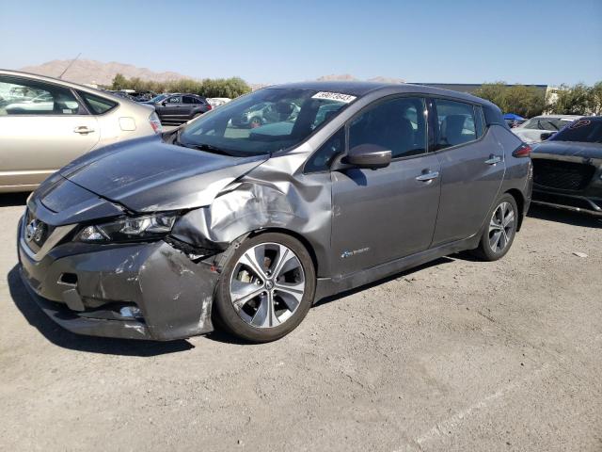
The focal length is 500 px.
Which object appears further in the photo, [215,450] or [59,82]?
[59,82]

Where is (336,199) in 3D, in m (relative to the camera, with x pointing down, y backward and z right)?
(-0.18, -3.39, 0.24)

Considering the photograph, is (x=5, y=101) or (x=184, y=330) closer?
(x=184, y=330)

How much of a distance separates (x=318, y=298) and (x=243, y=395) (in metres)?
0.99

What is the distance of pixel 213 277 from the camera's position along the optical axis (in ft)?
9.41

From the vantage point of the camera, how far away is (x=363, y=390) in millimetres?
2812

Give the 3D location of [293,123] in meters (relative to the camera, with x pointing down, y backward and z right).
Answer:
(-0.74, -3.66, -0.05)

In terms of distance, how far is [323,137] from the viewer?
3.42 meters

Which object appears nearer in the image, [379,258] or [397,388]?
[397,388]

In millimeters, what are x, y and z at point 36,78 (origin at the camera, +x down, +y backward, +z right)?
(-1732, -5895, -3115)

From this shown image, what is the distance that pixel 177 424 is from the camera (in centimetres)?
243

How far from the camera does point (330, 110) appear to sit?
11.9ft

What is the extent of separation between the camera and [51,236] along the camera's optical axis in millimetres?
2859

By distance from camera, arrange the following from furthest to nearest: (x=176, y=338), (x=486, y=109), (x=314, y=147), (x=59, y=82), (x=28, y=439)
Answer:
(x=59, y=82), (x=486, y=109), (x=314, y=147), (x=176, y=338), (x=28, y=439)

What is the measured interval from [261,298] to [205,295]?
409mm

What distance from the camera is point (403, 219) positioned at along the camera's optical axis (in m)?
3.84

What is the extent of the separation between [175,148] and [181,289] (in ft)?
4.25

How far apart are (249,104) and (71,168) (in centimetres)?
154

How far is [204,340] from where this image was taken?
126 inches

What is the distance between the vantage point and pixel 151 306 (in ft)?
8.91

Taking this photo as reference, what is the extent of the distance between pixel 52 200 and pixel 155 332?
3.73ft

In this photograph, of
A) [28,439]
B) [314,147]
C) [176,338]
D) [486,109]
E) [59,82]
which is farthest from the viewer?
[59,82]

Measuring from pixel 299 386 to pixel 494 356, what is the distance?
1379 mm
